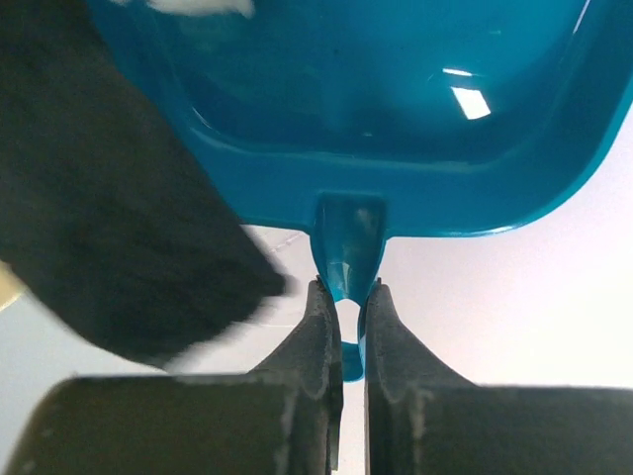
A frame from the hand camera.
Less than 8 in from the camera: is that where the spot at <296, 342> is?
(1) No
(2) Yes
2
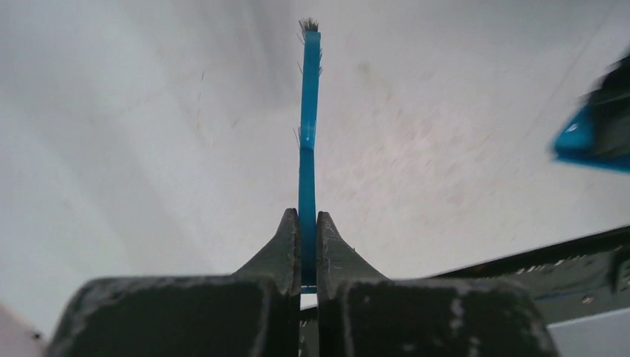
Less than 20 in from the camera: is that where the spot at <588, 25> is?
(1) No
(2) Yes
2
